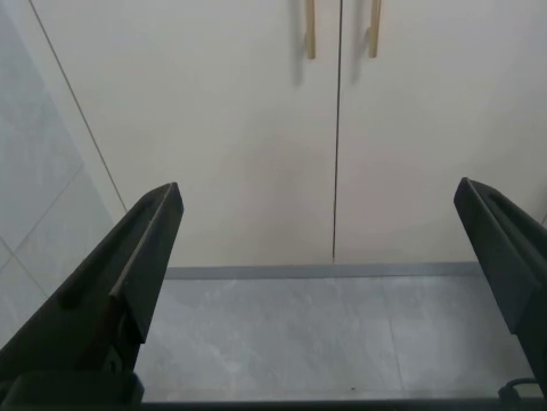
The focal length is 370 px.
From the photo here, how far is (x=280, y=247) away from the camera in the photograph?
30.13 inches

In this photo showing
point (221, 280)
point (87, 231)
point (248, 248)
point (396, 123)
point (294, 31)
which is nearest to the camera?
point (294, 31)

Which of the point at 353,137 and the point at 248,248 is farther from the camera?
the point at 248,248

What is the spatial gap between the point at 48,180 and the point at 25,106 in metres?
0.109

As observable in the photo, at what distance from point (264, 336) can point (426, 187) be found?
45.6 cm

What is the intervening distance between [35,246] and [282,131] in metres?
0.399

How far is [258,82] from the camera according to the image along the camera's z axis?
53.8 cm

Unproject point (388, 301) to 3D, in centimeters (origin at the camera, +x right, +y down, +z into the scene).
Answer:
(26.0, 21.9, 82.2)

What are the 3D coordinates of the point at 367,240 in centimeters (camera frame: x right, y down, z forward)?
(19.0, 7.0, 73.7)

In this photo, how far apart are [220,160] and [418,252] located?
0.445m

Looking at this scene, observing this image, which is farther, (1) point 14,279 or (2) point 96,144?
(2) point 96,144

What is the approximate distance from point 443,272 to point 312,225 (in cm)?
37.2

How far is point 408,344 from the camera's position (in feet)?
2.449

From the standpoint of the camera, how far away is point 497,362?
70.1 cm

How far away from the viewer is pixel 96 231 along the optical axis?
686 millimetres

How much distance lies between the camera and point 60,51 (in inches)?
20.96

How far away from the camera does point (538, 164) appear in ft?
1.935

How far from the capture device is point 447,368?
702 mm

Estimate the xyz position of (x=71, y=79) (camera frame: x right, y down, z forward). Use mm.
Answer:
(-300, -187, 559)

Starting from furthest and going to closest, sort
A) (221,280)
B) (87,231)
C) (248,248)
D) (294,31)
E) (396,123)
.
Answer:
1. (221,280)
2. (248,248)
3. (87,231)
4. (396,123)
5. (294,31)

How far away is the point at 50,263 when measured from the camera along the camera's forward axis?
57.2cm

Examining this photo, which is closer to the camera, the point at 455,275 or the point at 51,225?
the point at 51,225

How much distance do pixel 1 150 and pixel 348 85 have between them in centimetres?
47.1
